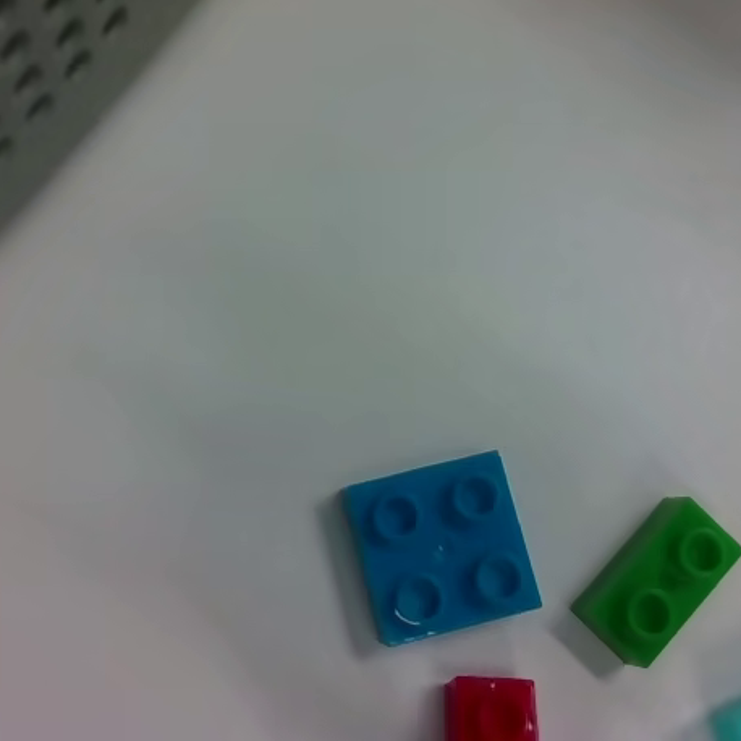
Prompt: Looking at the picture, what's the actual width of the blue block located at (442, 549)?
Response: roughly 3.2cm

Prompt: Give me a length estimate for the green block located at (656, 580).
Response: roughly 3.2cm

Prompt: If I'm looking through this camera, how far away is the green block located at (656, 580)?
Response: roughly 19.1cm

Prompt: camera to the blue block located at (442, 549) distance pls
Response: roughly 19.0cm

